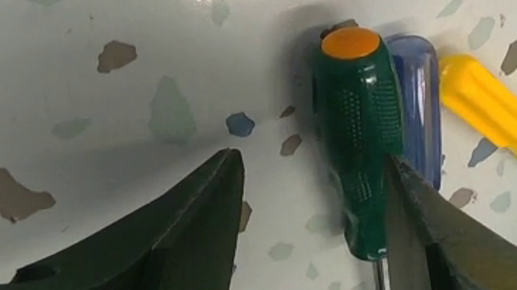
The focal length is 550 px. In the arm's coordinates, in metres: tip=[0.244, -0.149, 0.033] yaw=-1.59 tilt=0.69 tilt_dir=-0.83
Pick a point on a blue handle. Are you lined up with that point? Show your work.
Blue handle: pixel (417, 99)
Where the gripper would land if lowered straight down: (267, 121)
Error right in the picture ≈ 0.044 m
Error up in the picture ≈ 0.005 m
Picture right, in the arm's axes = (cos(yaw), sin(yaw)) = (cos(-1.59), sin(-1.59)) = (-0.019, -1.000)
Picture up, in the arm's axes = (-sin(yaw), cos(yaw)) = (1.000, -0.019)
Move = error right × picture right + error up × picture up = 0.044 × (-0.019, -1.000) + 0.005 × (1.000, -0.019) = (0.004, -0.044) m
Target = tip + move = (0.244, -0.149) + (0.004, -0.044) = (0.248, -0.193) m
Length of the move = √(0.004² + (-0.044)²) = 0.044 m
Lined up (within 0.02 m)? 0.044 ≥ 0.02, so no
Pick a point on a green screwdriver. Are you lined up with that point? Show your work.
Green screwdriver: pixel (361, 132)
Where the gripper would land if lowered straight down: (267, 121)
Error right in the picture ≈ 0.019 m
Error up in the picture ≈ 0.002 m
Picture right, in the arm's axes = (cos(yaw), sin(yaw)) = (cos(-1.59), sin(-1.59)) = (-0.019, -1.000)
Picture up, in the arm's axes = (-sin(yaw), cos(yaw)) = (1.000, -0.019)
Move = error right × picture right + error up × picture up = 0.019 × (-0.019, -1.000) + 0.002 × (1.000, -0.019) = (0.002, -0.019) m
Target = tip + move = (0.244, -0.149) + (0.002, -0.019) = (0.246, -0.168) m
Length of the move = √(0.002² + (-0.019)²) = 0.019 m
Lined up (within 0.02 m)? 0.019 < 0.02, so yes
